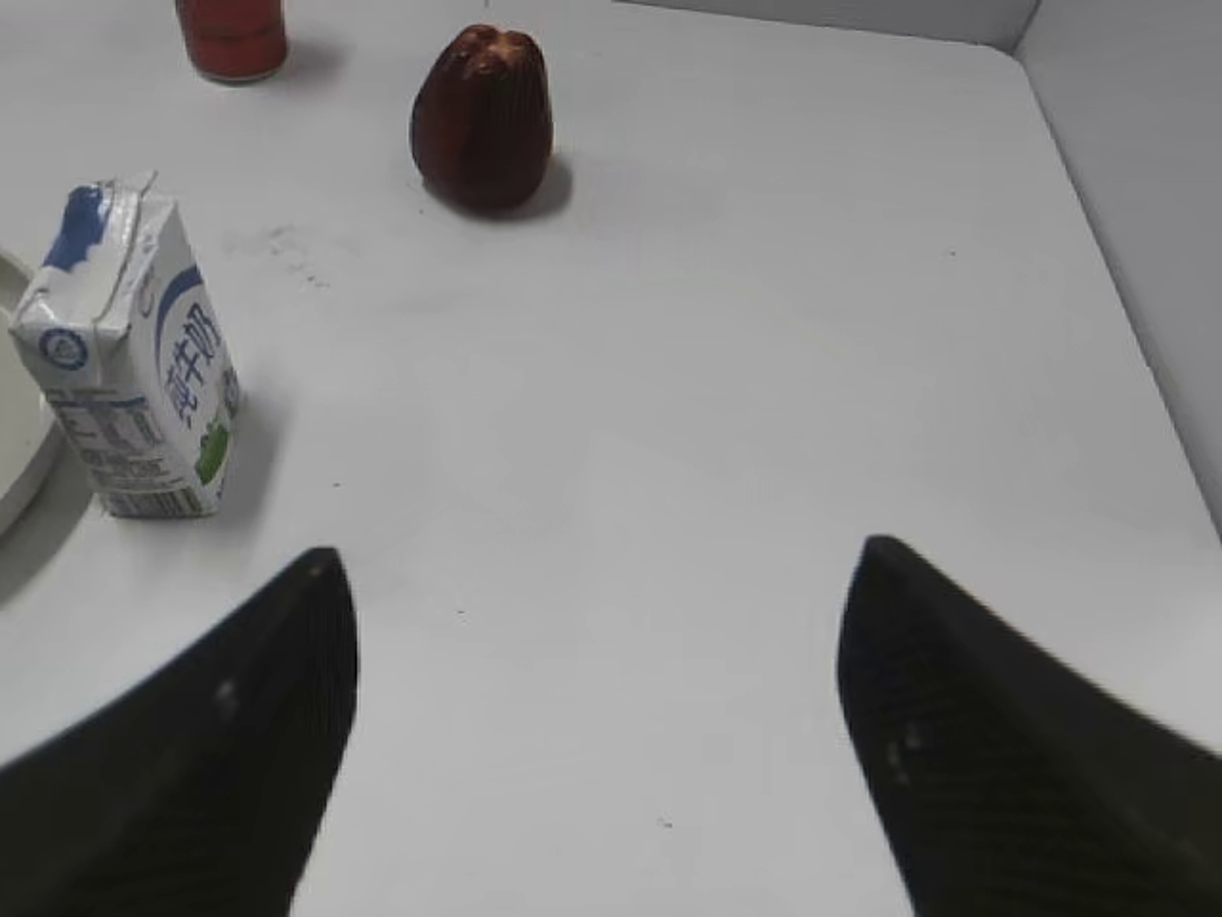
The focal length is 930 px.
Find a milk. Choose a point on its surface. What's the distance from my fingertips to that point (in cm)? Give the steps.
Where the fingertips would meet: pixel (606, 620), depth ≈ 12.1 cm
Milk: pixel (136, 350), depth ≈ 30.1 cm
Forward = object depth - fingertip depth = 30.1 - 12.1 = 18.0 cm
Right of the fingertips ≈ -15.2 cm
Down from the fingertips ≈ -4.9 cm
Distance = √(forward² + right² + down²) = √(18.0² + (-15.2)² + (-4.9)²) = 24.1 cm
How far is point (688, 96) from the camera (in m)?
0.58
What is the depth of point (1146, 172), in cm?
51.2
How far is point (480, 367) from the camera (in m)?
0.43
